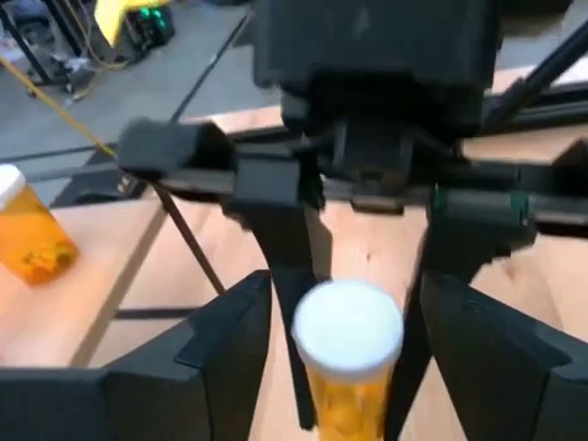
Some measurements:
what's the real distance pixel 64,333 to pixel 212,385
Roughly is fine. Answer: Roughly 20 centimeters.
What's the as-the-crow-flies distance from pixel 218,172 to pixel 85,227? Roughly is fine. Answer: I'd say 20 centimeters.
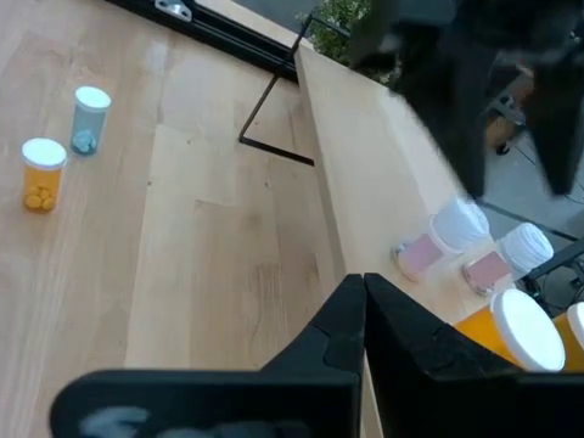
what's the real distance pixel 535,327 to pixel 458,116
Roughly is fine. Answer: Roughly 12 centimeters.
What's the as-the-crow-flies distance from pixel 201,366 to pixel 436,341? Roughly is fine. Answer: I'd say 29 centimeters.
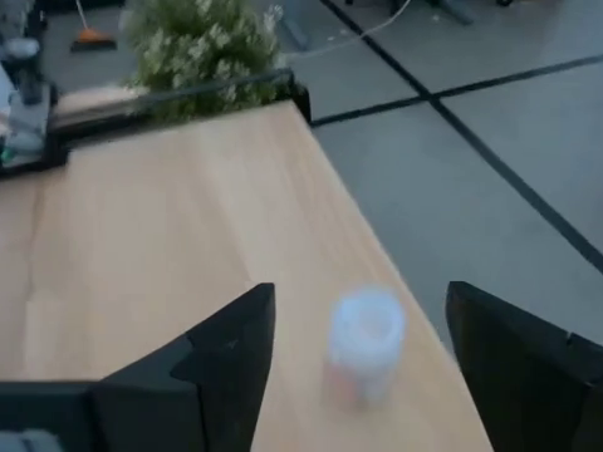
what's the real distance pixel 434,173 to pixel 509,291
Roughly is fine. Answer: Roughly 61 centimeters.
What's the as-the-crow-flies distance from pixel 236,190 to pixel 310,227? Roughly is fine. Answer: I'd say 7 centimeters.
